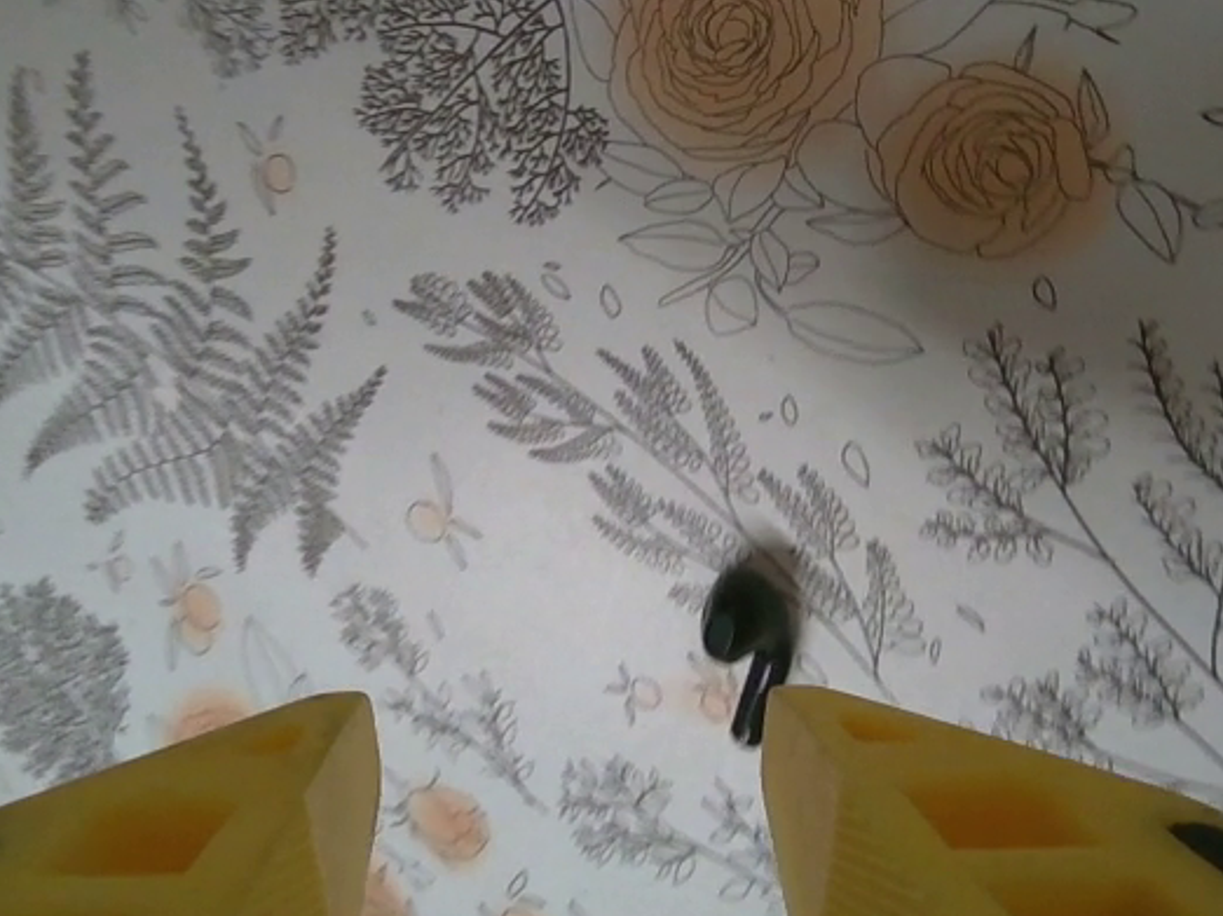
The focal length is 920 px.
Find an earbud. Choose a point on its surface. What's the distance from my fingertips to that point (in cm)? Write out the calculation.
Where the fingertips would meet: pixel (571, 732), depth ≈ 9.3 cm
Earbud: pixel (748, 617), depth ≈ 14.4 cm
Ahead = object depth − fingertip depth = 14.4 − 9.3 = 5.1 cm
Right of the fingertips ≈ 2.9 cm
Down from the fingertips ≈ 0.1 cm
Straight-line distance = √(ahead² + right² + down²) = √(5.1² + 2.9² + 0.1²) = 5.9 cm
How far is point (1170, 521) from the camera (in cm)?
12.8
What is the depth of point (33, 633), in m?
0.233
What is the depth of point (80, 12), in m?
0.191
